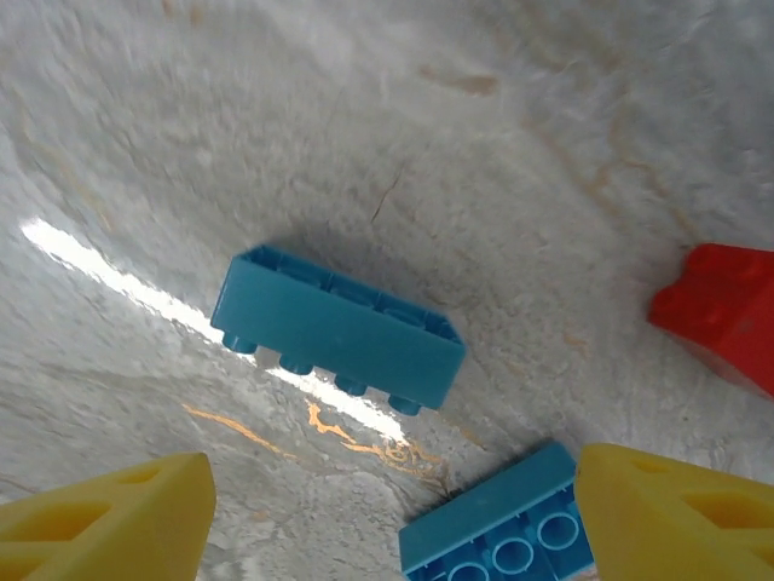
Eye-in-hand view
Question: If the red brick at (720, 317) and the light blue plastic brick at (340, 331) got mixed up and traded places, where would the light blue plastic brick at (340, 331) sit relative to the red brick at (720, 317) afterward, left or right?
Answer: Right.

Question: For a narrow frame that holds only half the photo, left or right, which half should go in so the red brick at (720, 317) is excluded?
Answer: Left.

